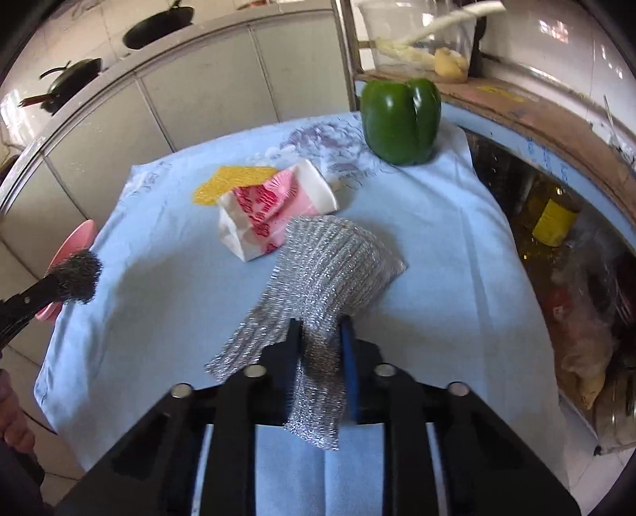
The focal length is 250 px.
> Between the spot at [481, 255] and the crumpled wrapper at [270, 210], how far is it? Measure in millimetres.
About 155 millimetres
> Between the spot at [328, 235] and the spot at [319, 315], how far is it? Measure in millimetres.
About 51 millimetres
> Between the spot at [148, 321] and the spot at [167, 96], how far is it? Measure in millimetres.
About 739 millimetres
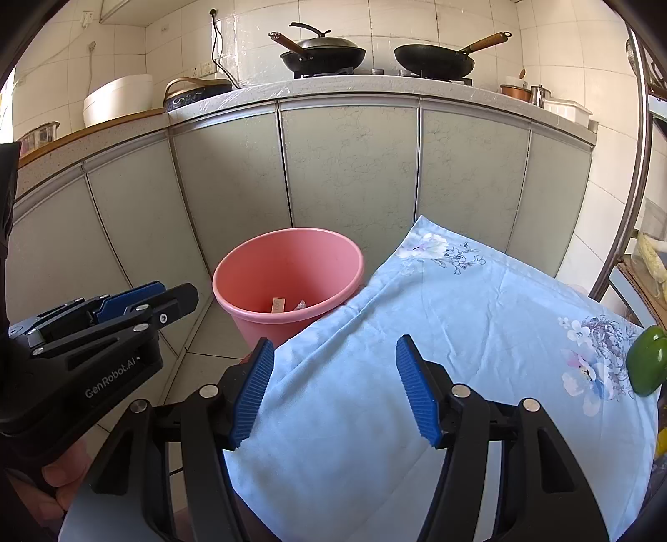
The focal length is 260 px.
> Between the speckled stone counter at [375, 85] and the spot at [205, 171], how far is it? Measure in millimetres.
About 577 millimetres
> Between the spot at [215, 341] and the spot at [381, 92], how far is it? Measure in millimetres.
About 973 millimetres
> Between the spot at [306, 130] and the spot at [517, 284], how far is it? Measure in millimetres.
About 637 millimetres
